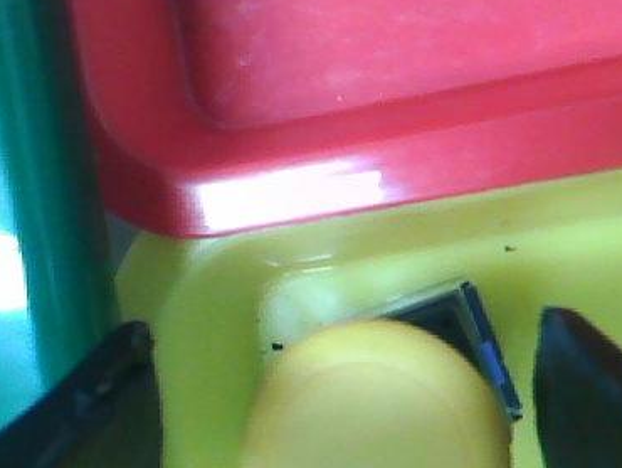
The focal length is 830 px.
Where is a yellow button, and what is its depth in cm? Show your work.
Pixel: (377, 455)
Edges: (244, 448), (508, 448)
Apparent size = 508 - 244 = 264 px
Actual size ≈ 3.7 cm
Distance = focal length * actual size / apparent size = 830 * 3.7 / 264 = 11.6 cm
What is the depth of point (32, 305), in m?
0.134
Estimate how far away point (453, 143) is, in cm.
16.2
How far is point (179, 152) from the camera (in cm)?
17.7
